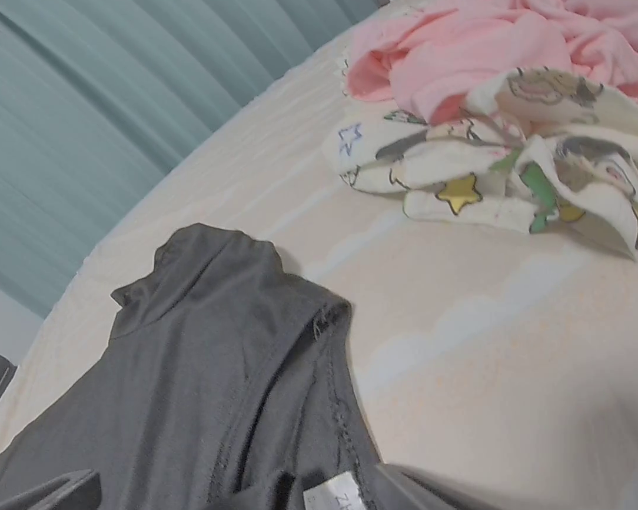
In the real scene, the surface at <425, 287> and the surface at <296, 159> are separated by 22.9 cm, point to point.
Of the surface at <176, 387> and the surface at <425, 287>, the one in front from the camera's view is the surface at <425, 287>.
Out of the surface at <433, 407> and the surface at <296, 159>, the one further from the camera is the surface at <296, 159>.
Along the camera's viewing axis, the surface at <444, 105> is 14.1 cm out.
